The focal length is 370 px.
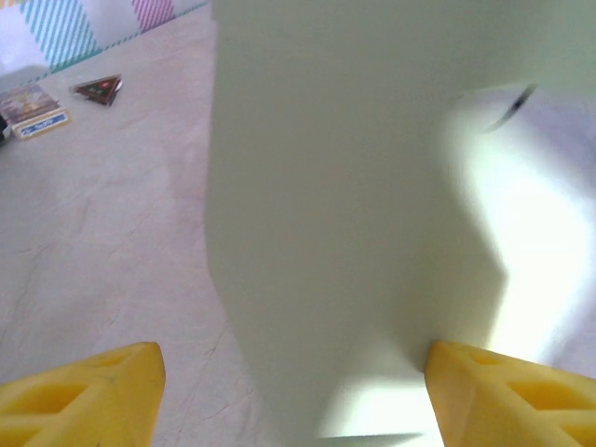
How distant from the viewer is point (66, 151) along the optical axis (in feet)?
1.312

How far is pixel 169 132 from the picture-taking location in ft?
1.397

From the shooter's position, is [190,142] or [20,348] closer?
[20,348]

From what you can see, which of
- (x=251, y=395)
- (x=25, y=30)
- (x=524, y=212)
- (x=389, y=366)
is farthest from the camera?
(x=25, y=30)

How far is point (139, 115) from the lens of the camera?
0.448m

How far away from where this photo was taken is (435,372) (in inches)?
3.54

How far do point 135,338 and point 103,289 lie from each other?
0.178 ft

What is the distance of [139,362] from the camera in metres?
0.080

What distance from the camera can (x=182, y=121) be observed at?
0.441 m

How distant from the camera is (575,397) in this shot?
6.5cm

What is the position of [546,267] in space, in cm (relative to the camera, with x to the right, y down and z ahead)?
(21.6, 3.7, 30.8)

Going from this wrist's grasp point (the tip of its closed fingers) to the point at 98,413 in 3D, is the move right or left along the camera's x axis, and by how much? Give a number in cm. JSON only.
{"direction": "left", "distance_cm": 3.5}

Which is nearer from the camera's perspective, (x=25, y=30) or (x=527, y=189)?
(x=527, y=189)

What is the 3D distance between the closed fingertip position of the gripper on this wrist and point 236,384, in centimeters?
17.0

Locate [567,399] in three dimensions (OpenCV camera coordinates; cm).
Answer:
(5.1, 3.2, 6.7)

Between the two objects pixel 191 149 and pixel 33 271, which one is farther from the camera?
pixel 191 149

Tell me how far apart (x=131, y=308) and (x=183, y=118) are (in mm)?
257

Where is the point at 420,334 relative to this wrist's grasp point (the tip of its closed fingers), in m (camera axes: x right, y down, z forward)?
(0.035, -0.005, 0.008)

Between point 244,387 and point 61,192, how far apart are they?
0.267 meters

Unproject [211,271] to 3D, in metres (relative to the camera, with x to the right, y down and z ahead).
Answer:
(-0.066, 0.038, 0.300)

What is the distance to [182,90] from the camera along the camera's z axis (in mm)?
488

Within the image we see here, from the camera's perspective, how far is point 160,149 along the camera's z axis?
0.404 metres

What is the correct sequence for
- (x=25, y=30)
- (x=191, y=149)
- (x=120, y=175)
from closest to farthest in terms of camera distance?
1. (x=120, y=175)
2. (x=191, y=149)
3. (x=25, y=30)

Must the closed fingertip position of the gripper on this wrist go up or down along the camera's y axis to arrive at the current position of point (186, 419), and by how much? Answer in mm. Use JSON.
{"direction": "down", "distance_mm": 87}

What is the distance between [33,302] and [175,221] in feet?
0.410

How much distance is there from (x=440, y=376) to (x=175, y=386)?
7.98 inches
